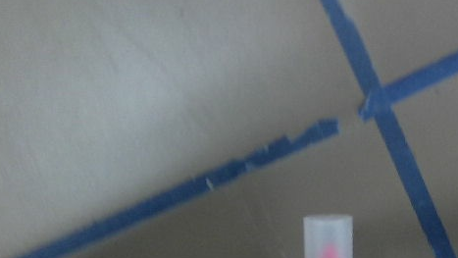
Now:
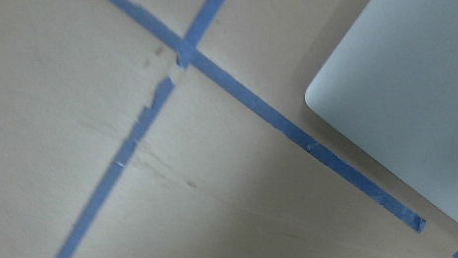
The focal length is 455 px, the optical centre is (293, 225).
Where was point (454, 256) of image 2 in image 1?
out of view
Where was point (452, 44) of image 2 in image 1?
out of view
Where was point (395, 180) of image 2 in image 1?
out of view
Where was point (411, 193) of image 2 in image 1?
out of view
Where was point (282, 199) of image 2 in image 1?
out of view
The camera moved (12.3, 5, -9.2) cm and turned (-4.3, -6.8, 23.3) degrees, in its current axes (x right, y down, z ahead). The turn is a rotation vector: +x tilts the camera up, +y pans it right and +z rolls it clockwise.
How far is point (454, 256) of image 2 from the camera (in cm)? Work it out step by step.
Same point in image 1: out of view, so can't triangulate
Estimated depth ≈ 34.2 cm
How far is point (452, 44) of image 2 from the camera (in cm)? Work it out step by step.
Same point in image 1: out of view, so can't triangulate
Estimated depth ≈ 29.4 cm
